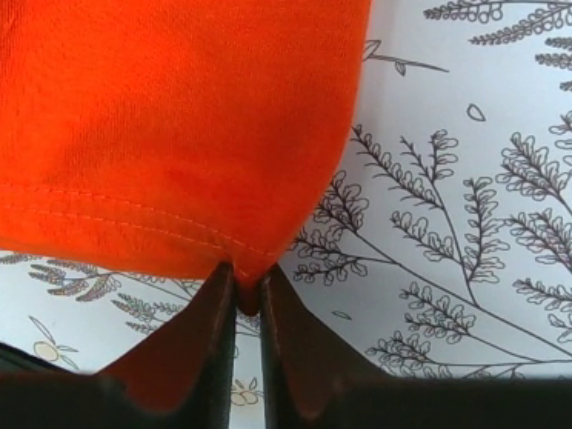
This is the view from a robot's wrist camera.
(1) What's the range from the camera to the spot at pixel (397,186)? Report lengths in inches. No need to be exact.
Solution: 5 in
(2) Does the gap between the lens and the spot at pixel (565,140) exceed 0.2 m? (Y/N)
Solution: N
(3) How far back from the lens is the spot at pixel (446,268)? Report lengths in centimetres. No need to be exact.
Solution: 14 cm
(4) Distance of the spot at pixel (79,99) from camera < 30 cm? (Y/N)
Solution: Y
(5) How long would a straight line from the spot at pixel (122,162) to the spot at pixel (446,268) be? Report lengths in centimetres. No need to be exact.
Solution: 8 cm
